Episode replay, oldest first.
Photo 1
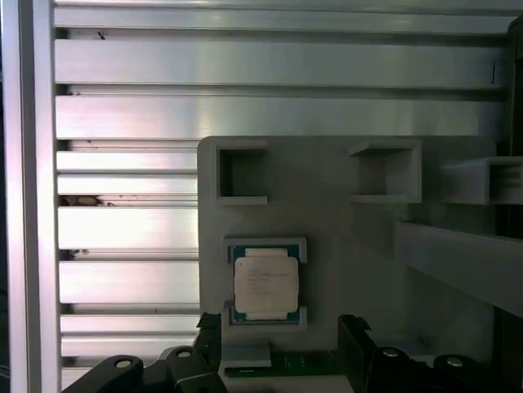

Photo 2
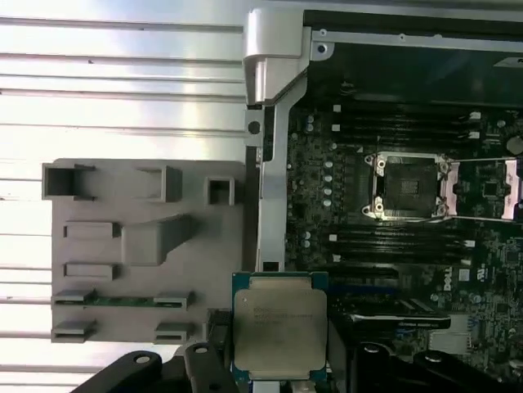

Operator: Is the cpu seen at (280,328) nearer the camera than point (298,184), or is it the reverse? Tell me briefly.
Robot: The cpu seen at (280,328) is nearer.
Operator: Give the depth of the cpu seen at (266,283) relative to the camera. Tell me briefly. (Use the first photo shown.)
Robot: Close to 0.217 metres.
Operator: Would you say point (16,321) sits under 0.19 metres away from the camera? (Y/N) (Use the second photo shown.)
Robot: N.
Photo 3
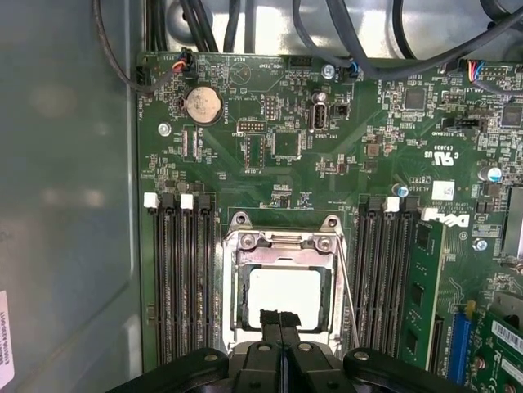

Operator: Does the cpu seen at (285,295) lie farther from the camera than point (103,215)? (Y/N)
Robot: Y.
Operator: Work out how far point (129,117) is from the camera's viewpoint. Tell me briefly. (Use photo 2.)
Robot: Depth: 0.365 metres.
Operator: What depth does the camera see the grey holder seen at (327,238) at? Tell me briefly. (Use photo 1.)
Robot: About 0.232 metres.
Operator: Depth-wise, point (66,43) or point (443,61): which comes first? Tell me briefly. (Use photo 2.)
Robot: Point (443,61) is in front.
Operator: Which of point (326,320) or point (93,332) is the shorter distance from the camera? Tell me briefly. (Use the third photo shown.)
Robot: Looks like point (93,332).
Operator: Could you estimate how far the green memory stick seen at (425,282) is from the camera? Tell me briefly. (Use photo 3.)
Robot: It's 0.181 metres away.
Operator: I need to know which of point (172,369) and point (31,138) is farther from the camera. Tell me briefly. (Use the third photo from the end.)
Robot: That's point (31,138).
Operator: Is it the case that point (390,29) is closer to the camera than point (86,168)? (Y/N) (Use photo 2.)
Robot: Y.
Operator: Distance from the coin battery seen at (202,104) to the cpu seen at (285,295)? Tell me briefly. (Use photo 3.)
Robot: That's roughly 0.123 metres.
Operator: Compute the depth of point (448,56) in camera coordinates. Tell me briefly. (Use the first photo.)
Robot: 0.236 metres or so.
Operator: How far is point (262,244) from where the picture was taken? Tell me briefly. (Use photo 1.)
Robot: That's 0.219 metres.
